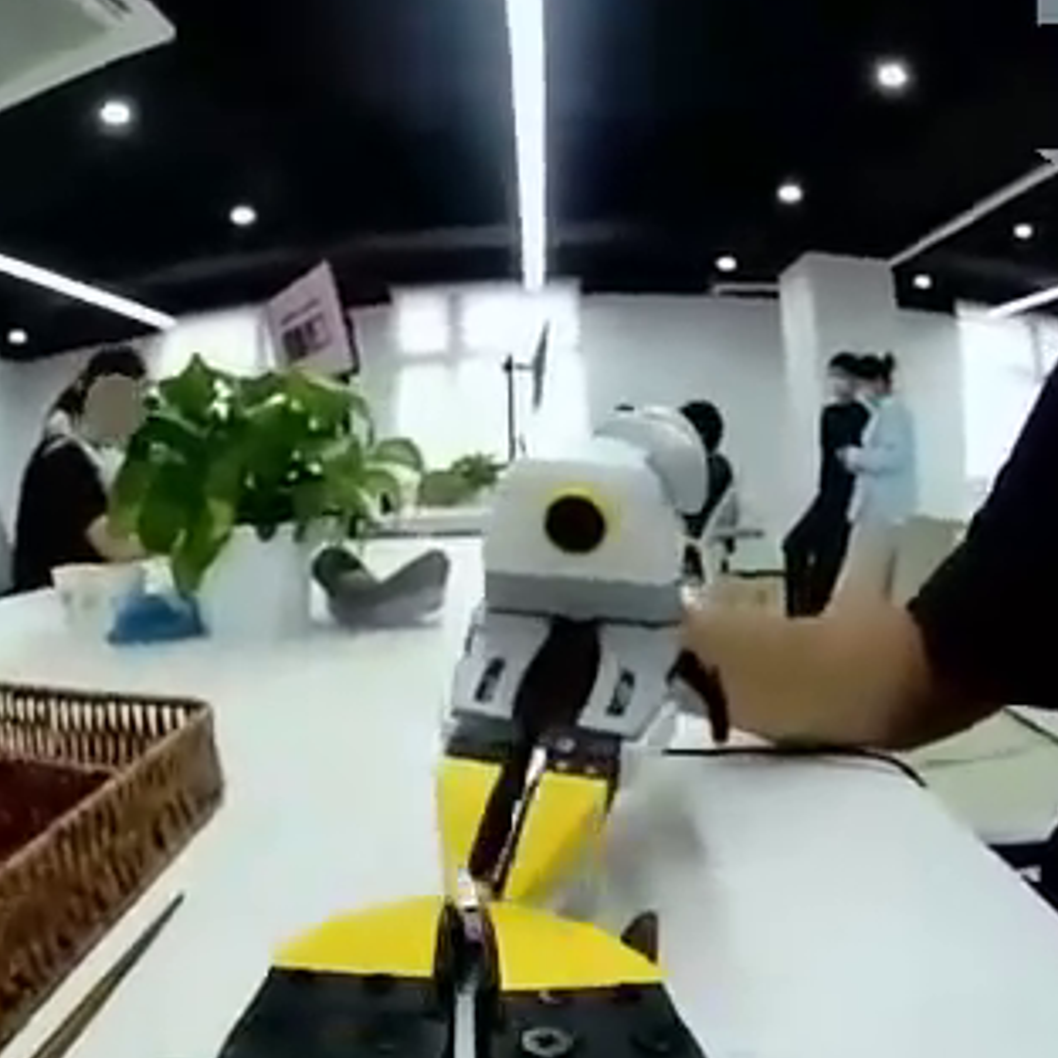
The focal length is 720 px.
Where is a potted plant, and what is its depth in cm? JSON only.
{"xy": [245, 469], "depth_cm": 70.0}
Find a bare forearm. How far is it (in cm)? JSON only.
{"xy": [842, 676], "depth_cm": 37.5}
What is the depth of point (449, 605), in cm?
92.6
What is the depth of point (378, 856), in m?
0.30
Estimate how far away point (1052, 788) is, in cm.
155.1
